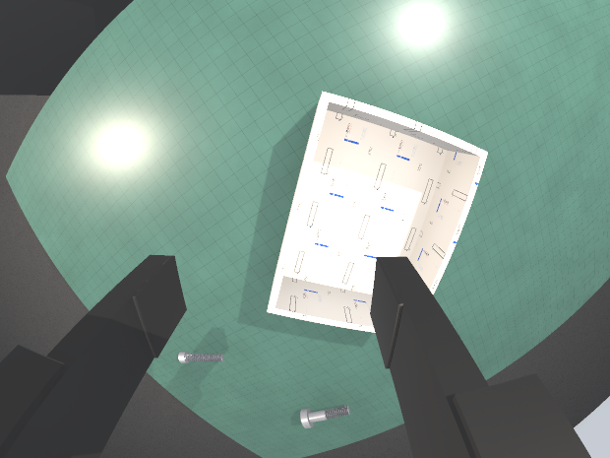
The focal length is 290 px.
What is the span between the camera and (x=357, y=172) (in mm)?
248

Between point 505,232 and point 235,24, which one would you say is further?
point 505,232

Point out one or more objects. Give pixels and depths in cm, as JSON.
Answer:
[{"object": "bolt", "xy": [199, 357], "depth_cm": 31.3}, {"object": "bin", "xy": [369, 210], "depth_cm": 25.9}]

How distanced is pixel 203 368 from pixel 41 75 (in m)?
0.604

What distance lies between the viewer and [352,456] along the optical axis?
1.533 meters

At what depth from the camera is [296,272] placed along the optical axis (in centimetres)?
28.0

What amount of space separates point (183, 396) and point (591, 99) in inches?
28.42

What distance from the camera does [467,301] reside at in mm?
298

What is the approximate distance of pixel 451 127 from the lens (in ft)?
0.771

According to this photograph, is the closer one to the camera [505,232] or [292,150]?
[292,150]

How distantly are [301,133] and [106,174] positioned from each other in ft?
0.691

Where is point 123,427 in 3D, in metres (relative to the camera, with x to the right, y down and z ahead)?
(-1.427, 1.561, 1.532)

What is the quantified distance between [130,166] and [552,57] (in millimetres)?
488

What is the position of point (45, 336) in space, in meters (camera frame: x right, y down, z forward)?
(-1.725, 0.714, 1.241)

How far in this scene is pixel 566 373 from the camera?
137.5 centimetres

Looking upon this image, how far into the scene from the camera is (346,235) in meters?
0.268

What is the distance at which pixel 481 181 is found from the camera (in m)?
0.251
